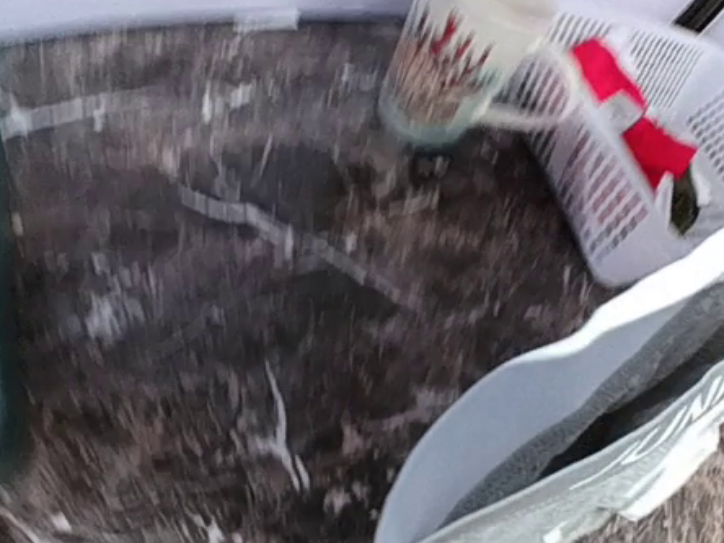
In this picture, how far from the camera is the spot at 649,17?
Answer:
About 64.8 cm
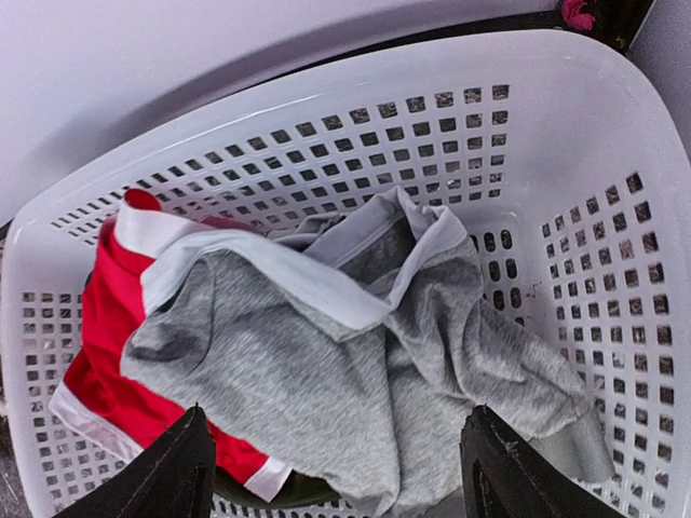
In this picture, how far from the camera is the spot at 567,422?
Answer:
About 12.6 cm
